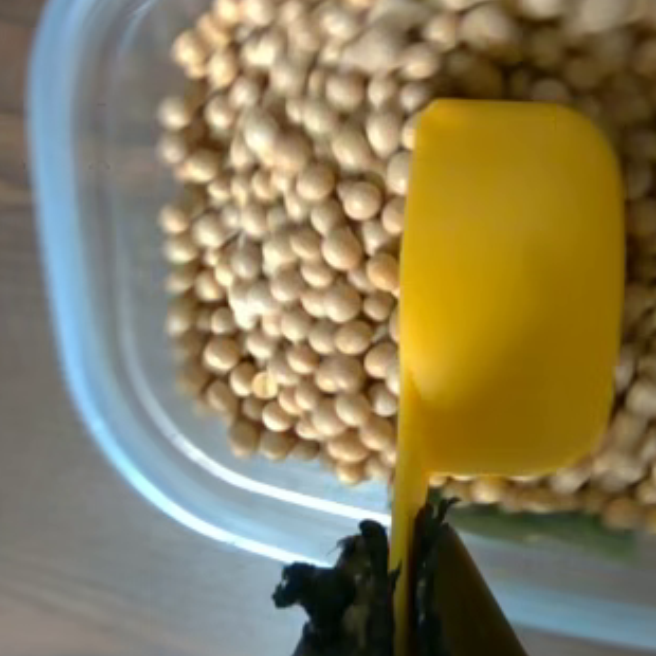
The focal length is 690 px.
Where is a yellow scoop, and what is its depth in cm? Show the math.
Position in the image: (511, 246)
Opposite edges: (401, 332), (617, 340)
Apparent size = √((617 - 401)² + (340 - 332)²) = 216 px
Real size ≈ 3.3 cm
Depth = focal length × real size / apparent size = 690 × 3.3 / 216 = 10.5 cm
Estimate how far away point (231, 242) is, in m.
0.135
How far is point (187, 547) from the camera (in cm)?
24.6
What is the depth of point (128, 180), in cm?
12.3
